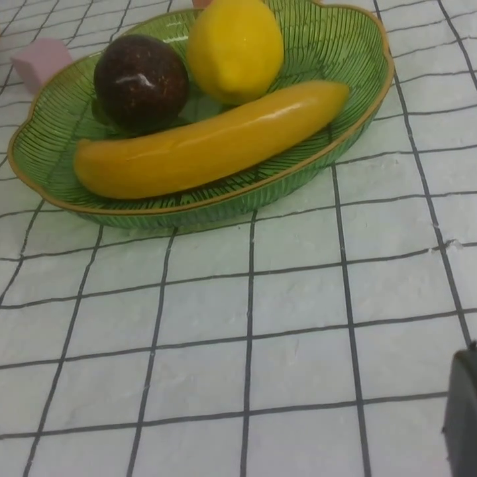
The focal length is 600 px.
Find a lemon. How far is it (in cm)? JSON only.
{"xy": [234, 50], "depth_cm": 36.9}
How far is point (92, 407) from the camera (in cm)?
27.6
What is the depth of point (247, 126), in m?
0.349
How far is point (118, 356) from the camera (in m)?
0.294
